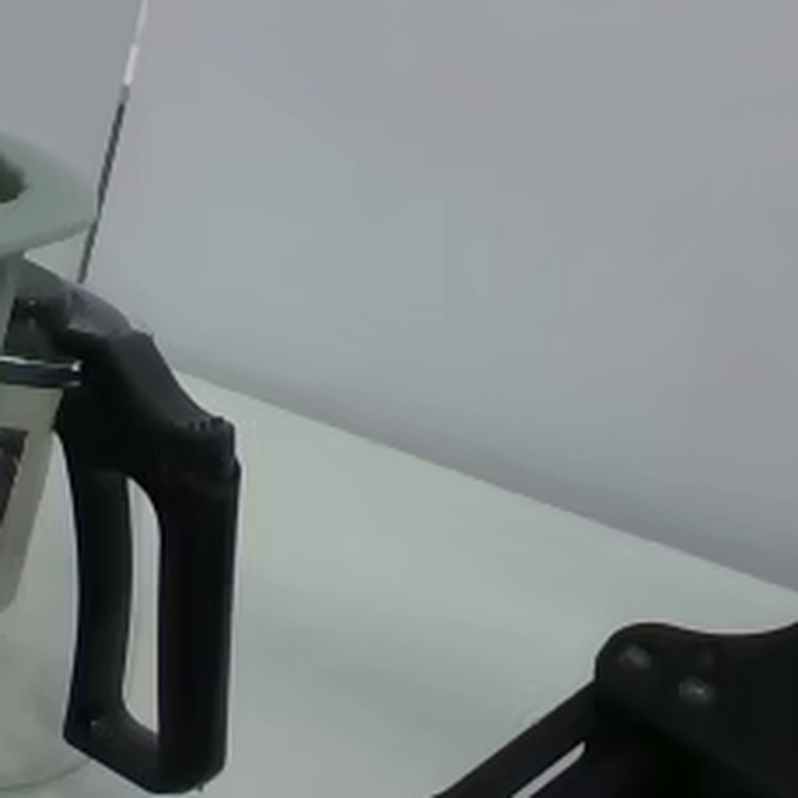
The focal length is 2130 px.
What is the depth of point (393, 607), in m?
0.730
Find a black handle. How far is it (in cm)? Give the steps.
Position in the image: (127, 425)
Edge pixels: (128, 325), (170, 792)
Size in the image = √((170 - 128)² + (792 - 325)²) = 469 px
True size ≈ 11.2 cm
Distance from the camera = focal length × true size / size in the image = 2130 × 11.2 / 469 = 50.9 cm
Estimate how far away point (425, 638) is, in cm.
71.2
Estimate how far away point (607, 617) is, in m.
0.775
